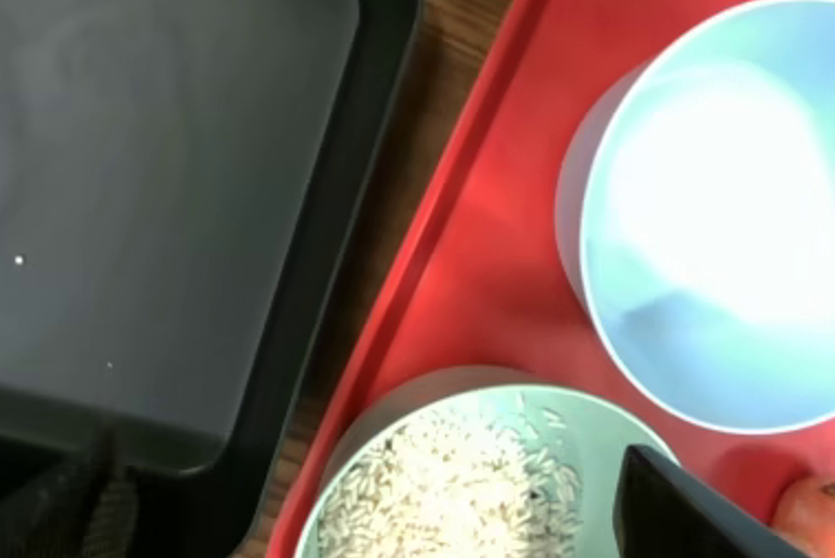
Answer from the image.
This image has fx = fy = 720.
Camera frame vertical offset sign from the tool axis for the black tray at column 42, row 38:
up
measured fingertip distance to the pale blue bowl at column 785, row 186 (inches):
8
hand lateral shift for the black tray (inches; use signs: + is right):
-4
